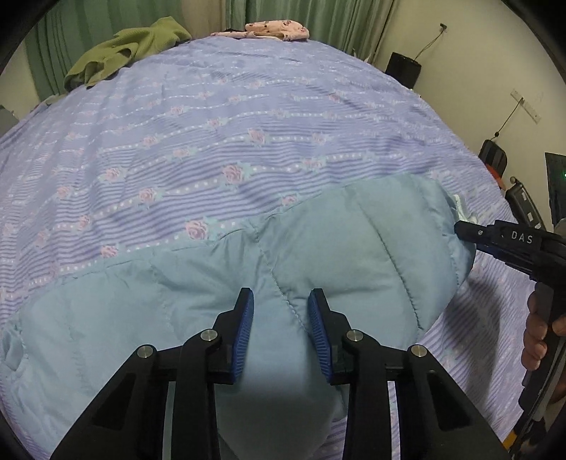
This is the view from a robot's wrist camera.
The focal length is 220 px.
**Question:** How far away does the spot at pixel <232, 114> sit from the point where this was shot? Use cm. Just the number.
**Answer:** 24.9

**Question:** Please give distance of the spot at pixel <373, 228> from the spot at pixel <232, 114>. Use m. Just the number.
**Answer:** 0.227

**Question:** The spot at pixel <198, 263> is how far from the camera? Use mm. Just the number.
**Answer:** 150

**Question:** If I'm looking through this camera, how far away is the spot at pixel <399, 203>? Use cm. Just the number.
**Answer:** 16.1

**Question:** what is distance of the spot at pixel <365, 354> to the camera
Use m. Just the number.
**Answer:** 0.065

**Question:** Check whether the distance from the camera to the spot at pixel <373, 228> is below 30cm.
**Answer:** yes

